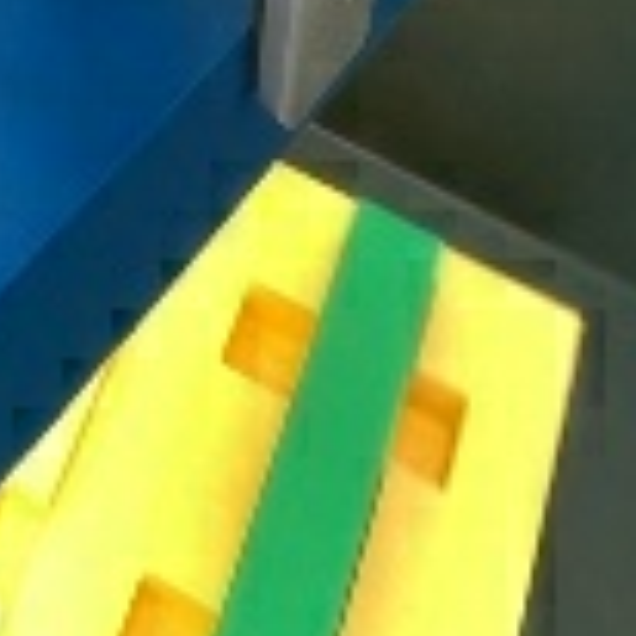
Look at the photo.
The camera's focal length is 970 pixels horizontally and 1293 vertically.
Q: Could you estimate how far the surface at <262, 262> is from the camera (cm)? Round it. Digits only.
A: 42
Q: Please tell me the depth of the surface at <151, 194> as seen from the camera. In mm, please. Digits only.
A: 120
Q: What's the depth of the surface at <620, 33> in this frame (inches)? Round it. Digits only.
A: 17
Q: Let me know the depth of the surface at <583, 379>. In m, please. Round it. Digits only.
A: 0.48
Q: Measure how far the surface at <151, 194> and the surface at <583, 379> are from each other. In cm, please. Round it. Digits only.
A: 39
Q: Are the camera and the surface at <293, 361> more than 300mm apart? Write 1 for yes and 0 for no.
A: 1
